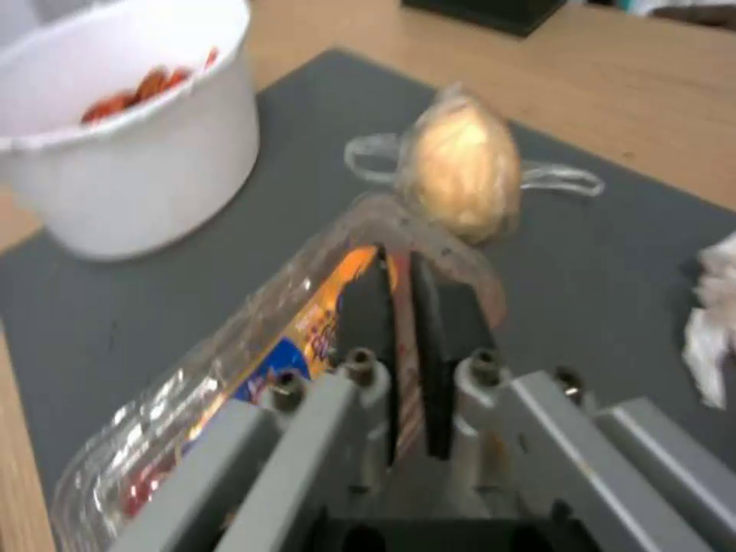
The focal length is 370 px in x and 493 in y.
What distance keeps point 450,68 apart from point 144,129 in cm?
30.7

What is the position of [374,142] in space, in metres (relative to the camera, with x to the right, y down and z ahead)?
(0.004, -0.091, 0.341)

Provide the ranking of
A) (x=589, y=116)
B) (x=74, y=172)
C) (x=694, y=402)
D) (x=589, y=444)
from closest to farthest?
(x=589, y=444)
(x=694, y=402)
(x=74, y=172)
(x=589, y=116)

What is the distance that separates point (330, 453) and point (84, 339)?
0.889ft

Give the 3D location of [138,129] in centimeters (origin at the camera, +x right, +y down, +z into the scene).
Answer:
(-15.0, -7.0, 23.9)

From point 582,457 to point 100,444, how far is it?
0.25 meters

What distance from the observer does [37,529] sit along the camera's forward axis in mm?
195

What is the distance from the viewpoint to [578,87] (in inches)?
14.30

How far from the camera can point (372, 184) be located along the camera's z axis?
12.25 inches

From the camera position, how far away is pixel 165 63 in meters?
0.40

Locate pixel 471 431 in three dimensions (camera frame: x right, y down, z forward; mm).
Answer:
(24, 28, 88)

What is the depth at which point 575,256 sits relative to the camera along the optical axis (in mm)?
247

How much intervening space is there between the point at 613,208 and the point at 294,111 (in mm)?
301

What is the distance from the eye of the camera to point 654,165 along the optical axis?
288 mm

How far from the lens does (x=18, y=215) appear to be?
0.36 meters

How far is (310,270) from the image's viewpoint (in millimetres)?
264

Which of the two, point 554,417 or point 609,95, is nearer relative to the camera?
point 554,417

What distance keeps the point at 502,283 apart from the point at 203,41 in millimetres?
353

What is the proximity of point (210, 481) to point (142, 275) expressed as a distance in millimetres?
269

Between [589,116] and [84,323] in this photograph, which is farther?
[589,116]

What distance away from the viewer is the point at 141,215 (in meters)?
0.28

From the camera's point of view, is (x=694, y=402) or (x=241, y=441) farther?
(x=694, y=402)

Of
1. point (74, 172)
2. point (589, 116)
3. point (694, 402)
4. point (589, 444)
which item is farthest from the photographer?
point (589, 116)
